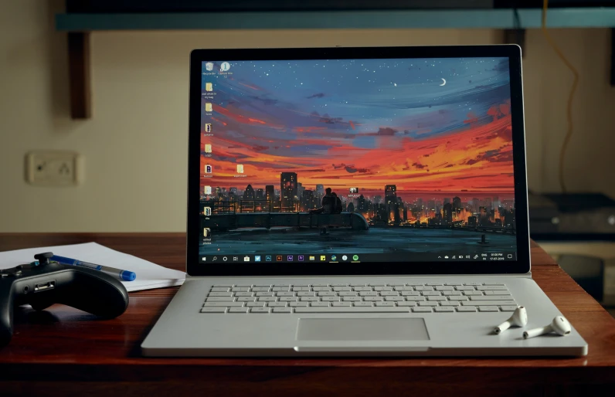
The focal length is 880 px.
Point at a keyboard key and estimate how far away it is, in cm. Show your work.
Pixel: (351, 309)
Endpoints: (294, 309), (409, 309)
Size in the image = 409 − 294 = 115 px
True size ≈ 10.1 cm
Distance from the camera = focal length × true size / size in the image = 880 × 10.1 / 115 = 77.3 cm
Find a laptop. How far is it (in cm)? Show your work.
Pixel: (358, 206)
Endpoints: (188, 209), (524, 203)
Size in the image = √((524 − 188)² + (209 − 203)²) = 336 px
True size ≈ 33.5 cm
Distance from the camera = focal length × true size / size in the image = 880 × 33.5 / 336 = 87.7 cm
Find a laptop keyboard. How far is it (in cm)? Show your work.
Pixel: (358, 299)
Endpoints: (205, 299), (514, 299)
Size in the image = 514 − 205 = 309 px
True size ≈ 28.1 cm
Distance from the camera = focal length × true size / size in the image = 880 × 28.1 / 309 = 80.0 cm
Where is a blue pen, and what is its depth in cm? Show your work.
Pixel: (97, 267)
Endpoints: (51, 257), (136, 277)
Size in the image = √((136 − 51)² + (277 − 257)²) = 87 px
True size ≈ 8.9 cm
Distance from the camera = focal length × true size / size in the image = 880 × 8.9 / 87 = 90.0 cm
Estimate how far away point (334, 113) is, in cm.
89.1
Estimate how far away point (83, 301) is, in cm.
79.9
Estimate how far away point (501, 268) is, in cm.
86.5
